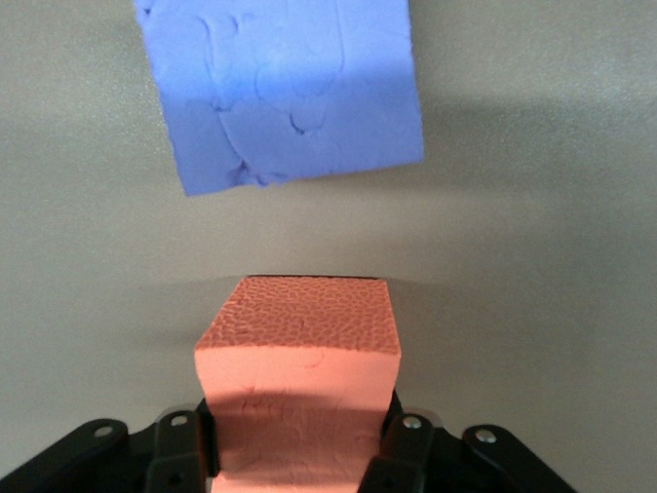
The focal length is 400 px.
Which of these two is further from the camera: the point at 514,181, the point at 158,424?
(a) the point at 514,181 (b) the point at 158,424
a

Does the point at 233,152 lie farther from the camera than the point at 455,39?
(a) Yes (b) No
b

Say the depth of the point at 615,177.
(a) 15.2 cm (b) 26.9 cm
a

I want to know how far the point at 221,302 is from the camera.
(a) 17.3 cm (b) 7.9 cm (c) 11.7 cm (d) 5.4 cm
a

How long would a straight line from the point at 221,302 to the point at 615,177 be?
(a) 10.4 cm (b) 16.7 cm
b

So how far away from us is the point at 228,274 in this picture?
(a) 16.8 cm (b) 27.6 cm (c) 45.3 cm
a

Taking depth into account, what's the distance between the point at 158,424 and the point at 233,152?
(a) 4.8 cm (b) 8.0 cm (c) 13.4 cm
b

